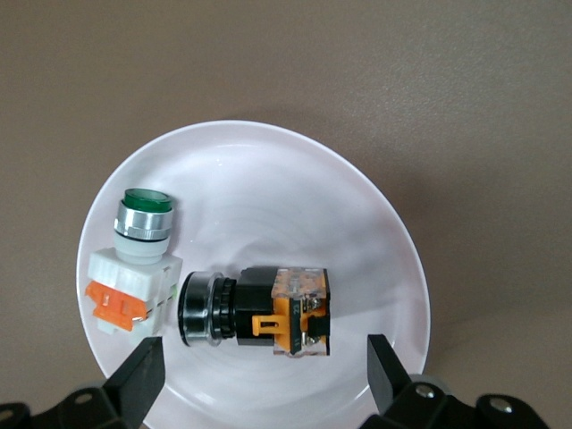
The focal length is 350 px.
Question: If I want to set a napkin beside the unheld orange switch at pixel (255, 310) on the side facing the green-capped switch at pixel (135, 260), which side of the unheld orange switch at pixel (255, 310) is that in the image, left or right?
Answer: left

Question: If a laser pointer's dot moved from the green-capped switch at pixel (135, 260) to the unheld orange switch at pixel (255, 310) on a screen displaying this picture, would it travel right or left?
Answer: right

